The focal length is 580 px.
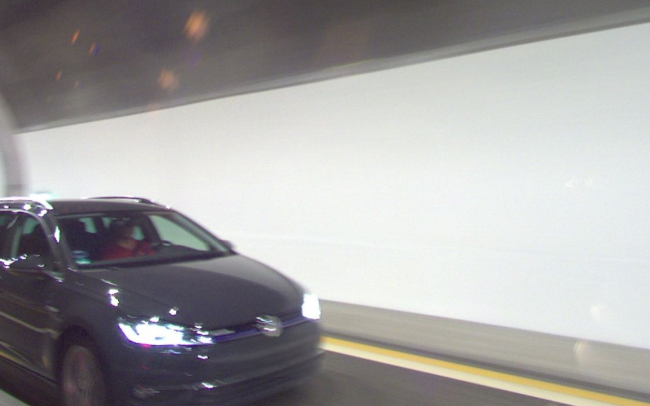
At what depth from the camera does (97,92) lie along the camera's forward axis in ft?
37.9

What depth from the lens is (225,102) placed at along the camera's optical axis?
9.31 metres

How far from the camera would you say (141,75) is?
409 inches

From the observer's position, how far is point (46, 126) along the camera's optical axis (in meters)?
13.3

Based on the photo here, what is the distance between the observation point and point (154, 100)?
10471 millimetres

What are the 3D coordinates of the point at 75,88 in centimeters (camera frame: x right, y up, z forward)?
(-517, 231, 1184)

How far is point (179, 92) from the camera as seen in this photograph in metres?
9.95

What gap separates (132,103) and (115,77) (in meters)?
0.57

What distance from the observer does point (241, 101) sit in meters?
9.10

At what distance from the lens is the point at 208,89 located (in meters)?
9.48

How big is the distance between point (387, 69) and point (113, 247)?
3.84m

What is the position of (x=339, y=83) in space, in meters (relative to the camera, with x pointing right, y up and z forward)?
(0.20, 1.58, 7.78)

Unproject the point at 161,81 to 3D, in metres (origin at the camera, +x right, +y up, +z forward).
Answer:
(-2.90, 2.09, 10.16)

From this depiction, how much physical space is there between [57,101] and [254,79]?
243 inches

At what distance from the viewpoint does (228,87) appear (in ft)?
29.9
